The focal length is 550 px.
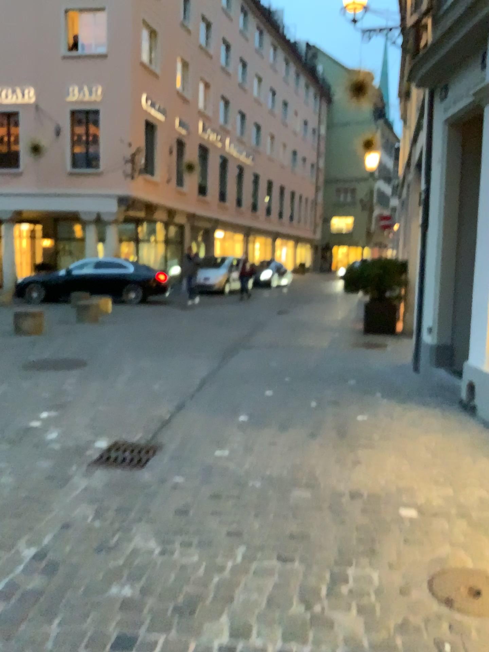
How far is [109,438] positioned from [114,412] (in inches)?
25.7

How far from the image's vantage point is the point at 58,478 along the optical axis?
130 inches

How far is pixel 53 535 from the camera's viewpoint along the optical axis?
262cm

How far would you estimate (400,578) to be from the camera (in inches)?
88.7

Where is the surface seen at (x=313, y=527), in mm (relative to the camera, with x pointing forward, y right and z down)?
(2703, 344, 1028)

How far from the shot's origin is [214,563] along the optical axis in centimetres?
237

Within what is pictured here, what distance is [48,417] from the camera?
447cm

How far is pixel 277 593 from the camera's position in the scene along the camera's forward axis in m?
2.13

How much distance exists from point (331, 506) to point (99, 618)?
1.38 metres

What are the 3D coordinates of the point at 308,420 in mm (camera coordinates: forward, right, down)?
(4555, 538, 843)

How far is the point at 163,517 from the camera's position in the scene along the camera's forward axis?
2826 millimetres

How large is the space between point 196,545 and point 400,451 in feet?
5.97

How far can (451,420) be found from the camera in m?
4.53

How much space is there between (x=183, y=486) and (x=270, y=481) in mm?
516

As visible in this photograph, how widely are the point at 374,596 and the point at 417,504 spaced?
941 millimetres

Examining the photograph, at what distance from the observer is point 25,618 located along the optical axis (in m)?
1.99

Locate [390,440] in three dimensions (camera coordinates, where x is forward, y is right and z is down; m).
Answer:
(4.02, 1.07, 0.89)
